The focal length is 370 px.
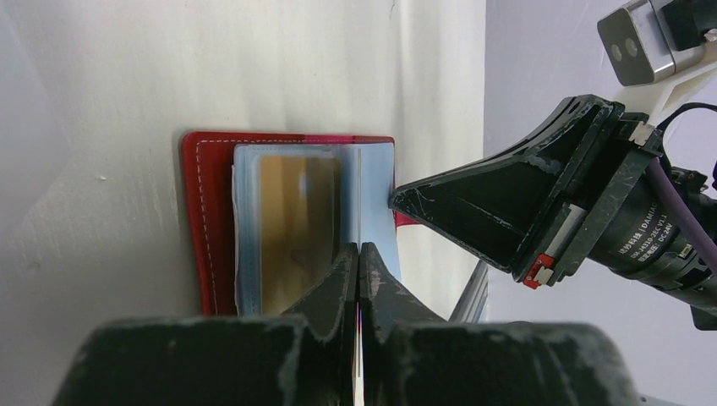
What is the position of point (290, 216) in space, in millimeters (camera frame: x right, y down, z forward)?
(-28, 5, 140)

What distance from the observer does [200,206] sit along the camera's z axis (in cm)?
11.0

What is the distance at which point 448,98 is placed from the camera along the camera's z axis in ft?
1.222

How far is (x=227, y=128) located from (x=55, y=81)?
4.8 cm

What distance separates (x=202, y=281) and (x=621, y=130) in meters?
0.187

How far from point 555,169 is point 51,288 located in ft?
0.660

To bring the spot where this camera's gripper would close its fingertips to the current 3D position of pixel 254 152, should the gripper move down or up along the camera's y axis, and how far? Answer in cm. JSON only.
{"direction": "up", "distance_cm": 3.6}

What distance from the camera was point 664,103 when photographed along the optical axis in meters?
0.172

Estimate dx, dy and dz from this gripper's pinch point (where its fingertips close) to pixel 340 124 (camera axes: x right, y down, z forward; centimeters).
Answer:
(-1.0, -5.9, 3.6)

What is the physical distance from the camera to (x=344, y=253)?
12.4 centimetres

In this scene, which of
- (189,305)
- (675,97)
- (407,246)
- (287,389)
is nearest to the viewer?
(287,389)

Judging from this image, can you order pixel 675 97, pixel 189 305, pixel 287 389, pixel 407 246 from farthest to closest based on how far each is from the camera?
pixel 407 246 > pixel 675 97 > pixel 189 305 > pixel 287 389

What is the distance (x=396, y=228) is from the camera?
0.815ft

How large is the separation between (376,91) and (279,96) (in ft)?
0.300

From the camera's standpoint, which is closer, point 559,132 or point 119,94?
point 119,94

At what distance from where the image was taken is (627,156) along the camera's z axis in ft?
0.532

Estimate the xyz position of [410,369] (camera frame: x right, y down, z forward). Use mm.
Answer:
(4, 14, 31)

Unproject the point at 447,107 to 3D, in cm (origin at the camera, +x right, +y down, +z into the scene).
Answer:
(8.4, -9.8, 37.0)

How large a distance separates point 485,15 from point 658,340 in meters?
0.602

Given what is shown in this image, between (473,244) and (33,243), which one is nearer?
(33,243)

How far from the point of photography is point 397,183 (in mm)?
259

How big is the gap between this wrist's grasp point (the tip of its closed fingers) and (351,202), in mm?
36

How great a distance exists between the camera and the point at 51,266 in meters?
0.079

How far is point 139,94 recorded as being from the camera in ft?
0.309

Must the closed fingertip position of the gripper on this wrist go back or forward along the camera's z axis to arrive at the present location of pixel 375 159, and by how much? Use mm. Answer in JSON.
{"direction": "forward", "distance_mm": 55}

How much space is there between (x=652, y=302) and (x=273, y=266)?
0.686 metres

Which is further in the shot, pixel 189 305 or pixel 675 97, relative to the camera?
pixel 675 97
